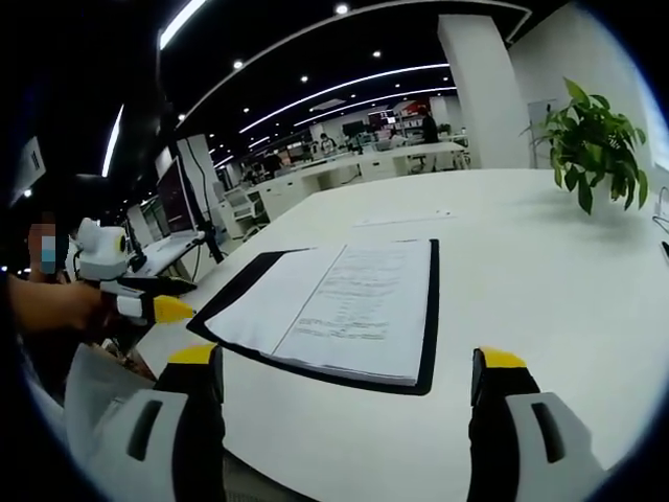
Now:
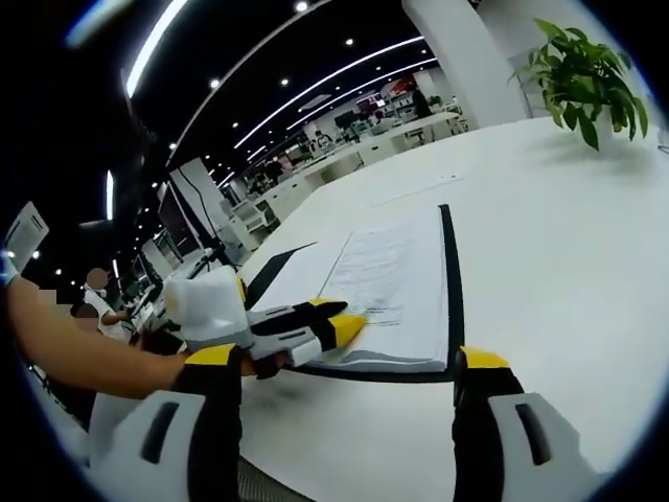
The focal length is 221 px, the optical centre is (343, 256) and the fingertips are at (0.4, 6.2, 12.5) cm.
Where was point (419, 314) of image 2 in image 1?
[400, 333]
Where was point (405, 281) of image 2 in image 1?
[389, 303]
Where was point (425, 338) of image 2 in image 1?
[402, 355]
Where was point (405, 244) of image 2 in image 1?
[394, 268]
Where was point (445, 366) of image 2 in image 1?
[416, 382]
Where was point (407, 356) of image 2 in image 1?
[382, 370]
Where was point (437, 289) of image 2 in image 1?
[417, 315]
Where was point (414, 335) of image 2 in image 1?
[393, 351]
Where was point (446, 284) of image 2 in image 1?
[425, 313]
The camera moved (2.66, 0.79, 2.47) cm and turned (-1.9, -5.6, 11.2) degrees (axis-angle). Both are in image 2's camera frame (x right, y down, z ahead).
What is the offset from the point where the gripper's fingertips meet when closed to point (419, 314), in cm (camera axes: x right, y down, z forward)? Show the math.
In image 1: (400, 333)
Lens distortion: small
With the camera's turn undone = (400, 333) rotated by (1.9, 5.6, -11.2) degrees = (437, 312)
Disparity in x = 437 − 419 = 18 px
Pixels from centre = 437 − 343 = 94 px
Depth = (focal length × move right − pixels from centre × move ahead) ÷ disparity = (221 × 2.66 − 94 × 2.47) ÷ 18 = (587.86 − 232.18) ÷ 18 = 355.68 ÷ 18 = 19.8 cm
Right of the camera ≈ 7.3 cm
Down from the camera ≈ 5.6 cm
From the fingertips = (right, down, depth) − fingertips = (7.3, 5.6, 19.8) − (0.4, 6.2, 12.5) = (6.9, -0.6, 7.3) cm
Would the fingertips close on that exact spot? no
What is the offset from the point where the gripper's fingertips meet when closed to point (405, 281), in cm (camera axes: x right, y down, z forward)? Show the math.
In image 1: (389, 303)
Lens distortion: too large to triangulate
Depth ≈ 25.8 cm
Right of the camera ≈ 7.4 cm
Down from the camera ≈ 3.1 cm
From the fingertips = (right, down, depth) − fingertips = (7.4, 3.1, 25.8) − (0.4, 6.2, 12.5) = (7.0, -3.1, 13.3) cm
Would the fingertips close on that exact spot? no
